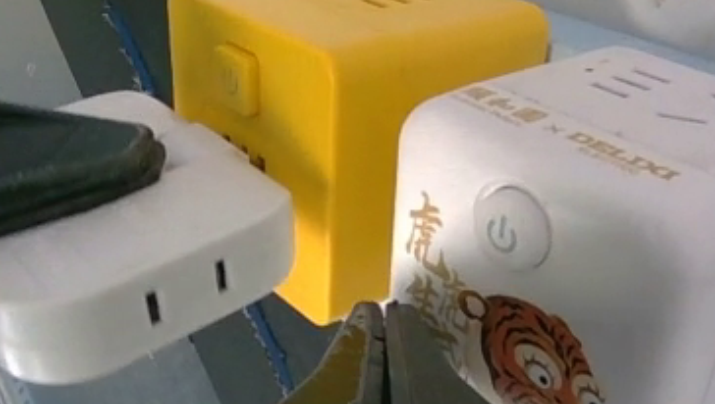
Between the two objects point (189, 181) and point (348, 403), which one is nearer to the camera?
point (348, 403)

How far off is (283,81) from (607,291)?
0.07 meters

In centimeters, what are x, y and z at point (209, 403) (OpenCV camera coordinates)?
(-7.4, 10.1, 42.6)

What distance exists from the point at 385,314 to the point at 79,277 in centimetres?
4.9

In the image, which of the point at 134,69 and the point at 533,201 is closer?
the point at 533,201

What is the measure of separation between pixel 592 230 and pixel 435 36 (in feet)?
0.20

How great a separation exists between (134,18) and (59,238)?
0.26m

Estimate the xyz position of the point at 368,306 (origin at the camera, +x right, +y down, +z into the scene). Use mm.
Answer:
(2, 17, 139)

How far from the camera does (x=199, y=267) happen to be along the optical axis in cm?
14.5

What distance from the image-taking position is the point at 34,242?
14.4cm

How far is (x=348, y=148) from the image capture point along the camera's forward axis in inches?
5.96

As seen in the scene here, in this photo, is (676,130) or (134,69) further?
(134,69)

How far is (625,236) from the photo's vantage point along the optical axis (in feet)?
0.35

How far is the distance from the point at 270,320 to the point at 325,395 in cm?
26.9

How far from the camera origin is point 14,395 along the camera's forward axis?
0.70m

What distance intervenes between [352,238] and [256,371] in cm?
23.4

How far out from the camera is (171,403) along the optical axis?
465 mm

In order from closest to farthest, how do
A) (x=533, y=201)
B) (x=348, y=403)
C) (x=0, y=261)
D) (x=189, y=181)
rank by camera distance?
(x=348, y=403)
(x=533, y=201)
(x=0, y=261)
(x=189, y=181)

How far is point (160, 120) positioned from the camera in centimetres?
18.0

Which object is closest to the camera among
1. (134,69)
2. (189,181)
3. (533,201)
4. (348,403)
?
(348,403)

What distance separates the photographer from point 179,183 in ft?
0.52

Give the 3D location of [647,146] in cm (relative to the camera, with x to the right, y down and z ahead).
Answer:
(4.1, -0.8, 11.8)

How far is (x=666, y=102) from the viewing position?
133 millimetres
